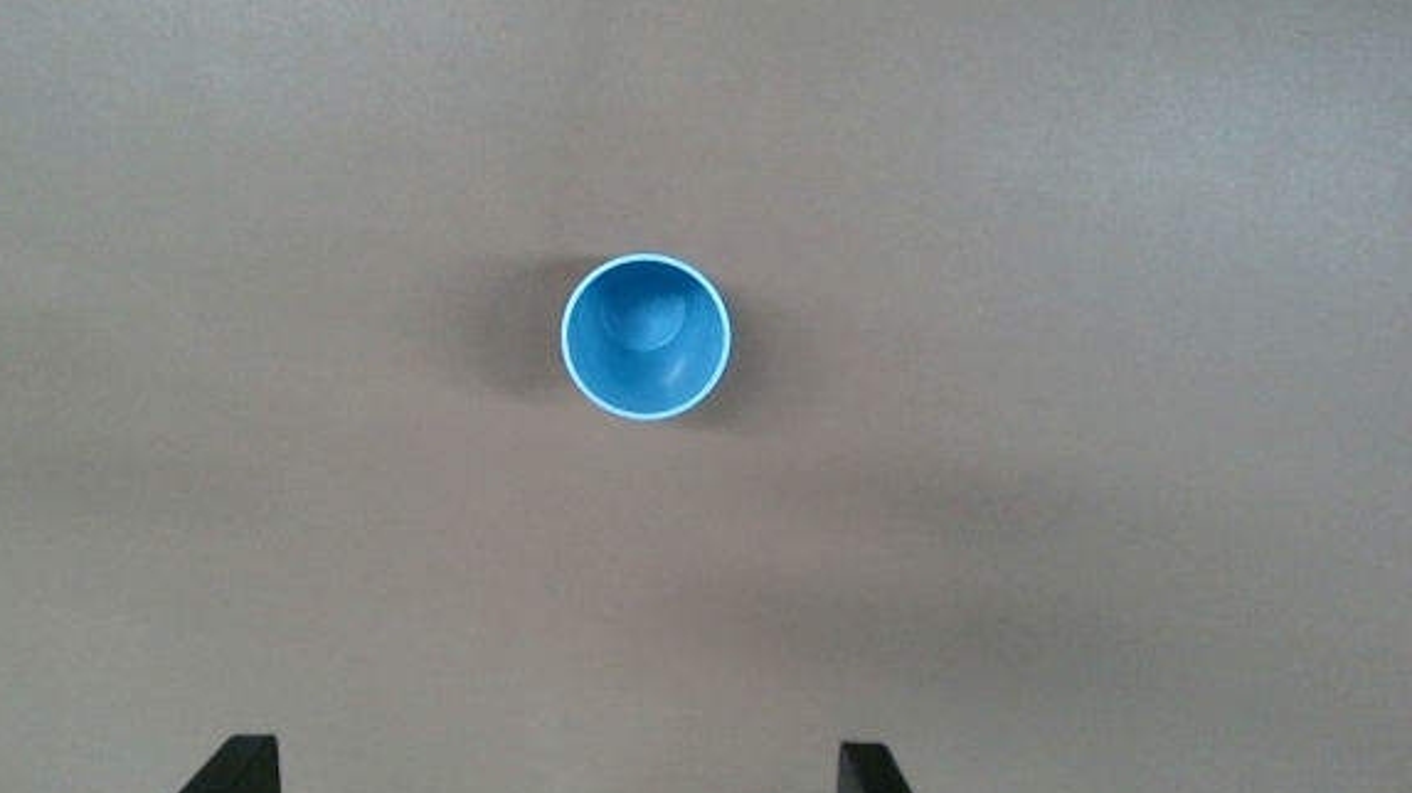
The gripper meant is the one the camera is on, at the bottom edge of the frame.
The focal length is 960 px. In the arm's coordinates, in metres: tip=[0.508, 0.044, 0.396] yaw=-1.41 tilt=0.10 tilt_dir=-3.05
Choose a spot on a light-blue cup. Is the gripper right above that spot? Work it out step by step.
Light-blue cup: at (649, 326)
Spot straight below the gripper: (605, 402)
Error right in the image ≈ 0.023 m
Error up in the image ≈ 0.026 m
Image right, in the arm's axes = (cos(yaw), sin(yaw)) = (cos(-1.41), sin(-1.41)) = (0.160, -0.987)
Image up, in the arm's axes = (-sin(yaw), cos(yaw)) = (0.987, 0.160)
Move = error right × image right + error up × image up = 0.023 × (0.160, -0.987) + 0.026 × (0.987, 0.160) = (0.029, -0.019) m
New position = tip + move = (0.508, 0.044) + (0.029, -0.019) = (0.537, 0.025) m
Length of the move = √(0.029² + (-0.019)²) = 0.035 m
Lined up (within 0.02 m)? 0.035 ≥ 0.02, so no
